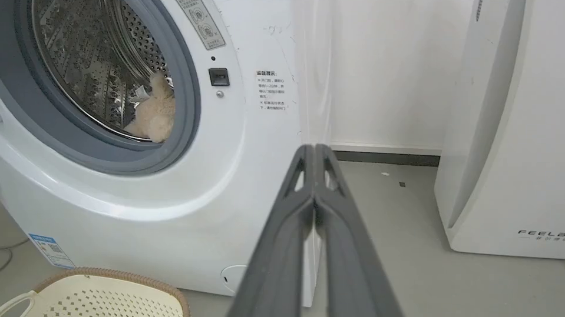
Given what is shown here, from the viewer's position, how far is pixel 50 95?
522mm

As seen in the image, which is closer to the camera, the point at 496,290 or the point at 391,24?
the point at 496,290

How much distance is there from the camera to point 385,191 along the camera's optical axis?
0.85 m

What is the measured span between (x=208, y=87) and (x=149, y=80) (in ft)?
0.99

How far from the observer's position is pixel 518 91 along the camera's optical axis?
393 millimetres

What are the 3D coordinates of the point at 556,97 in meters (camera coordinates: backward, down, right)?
(-0.384, -0.089, 0.408)

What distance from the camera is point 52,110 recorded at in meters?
0.51

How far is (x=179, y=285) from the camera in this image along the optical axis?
633 millimetres

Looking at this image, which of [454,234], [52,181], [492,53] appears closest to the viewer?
[492,53]

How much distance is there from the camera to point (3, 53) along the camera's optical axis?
43.8 centimetres

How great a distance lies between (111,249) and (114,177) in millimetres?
181

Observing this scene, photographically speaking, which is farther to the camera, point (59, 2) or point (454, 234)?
point (454, 234)

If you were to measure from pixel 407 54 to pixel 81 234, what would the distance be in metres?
0.85

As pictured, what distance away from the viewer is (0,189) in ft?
1.89

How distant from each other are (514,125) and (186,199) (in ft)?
1.76

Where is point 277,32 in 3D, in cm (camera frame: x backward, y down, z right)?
(-28.3, -12.6, -0.5)

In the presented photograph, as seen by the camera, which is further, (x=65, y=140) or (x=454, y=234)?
(x=454, y=234)

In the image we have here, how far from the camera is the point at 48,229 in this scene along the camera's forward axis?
61.8 cm

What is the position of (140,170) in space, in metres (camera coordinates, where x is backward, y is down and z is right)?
(-0.478, 0.017, -0.221)

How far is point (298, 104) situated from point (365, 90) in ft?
1.88

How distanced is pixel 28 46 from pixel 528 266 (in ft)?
3.40

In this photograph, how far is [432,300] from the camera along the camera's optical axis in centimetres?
57.8

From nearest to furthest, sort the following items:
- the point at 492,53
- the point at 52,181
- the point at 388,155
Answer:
the point at 492,53, the point at 52,181, the point at 388,155
